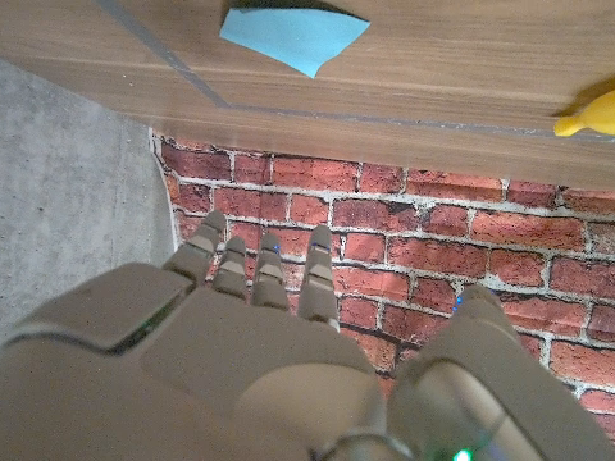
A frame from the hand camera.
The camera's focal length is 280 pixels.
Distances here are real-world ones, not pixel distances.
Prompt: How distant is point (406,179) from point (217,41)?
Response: 47.5 cm

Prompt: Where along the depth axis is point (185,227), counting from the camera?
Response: 66.2 cm

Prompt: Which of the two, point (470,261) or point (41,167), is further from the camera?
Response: point (470,261)

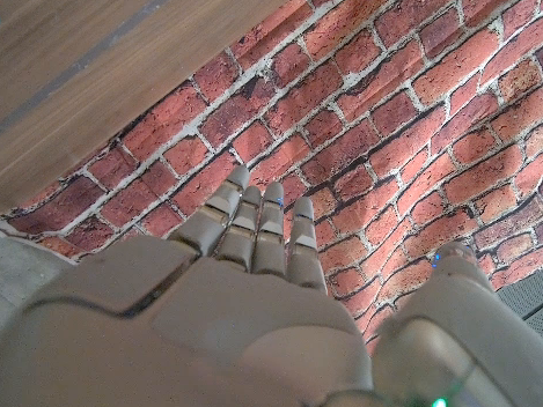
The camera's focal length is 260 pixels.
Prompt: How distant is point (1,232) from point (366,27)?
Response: 75.6 cm

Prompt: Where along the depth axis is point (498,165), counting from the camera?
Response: 56.2 cm

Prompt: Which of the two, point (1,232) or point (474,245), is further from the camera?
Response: point (474,245)

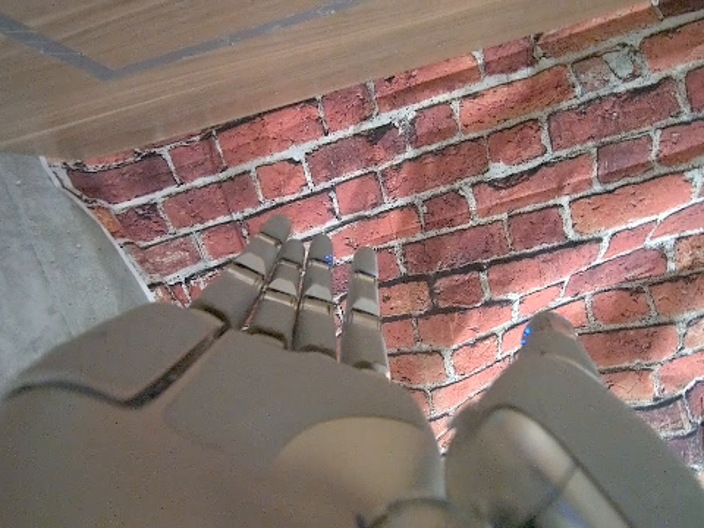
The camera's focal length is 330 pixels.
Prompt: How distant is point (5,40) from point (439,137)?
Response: 54.3 cm

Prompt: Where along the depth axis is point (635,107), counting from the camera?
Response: 53.1 cm

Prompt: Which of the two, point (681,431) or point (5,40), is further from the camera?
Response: point (681,431)

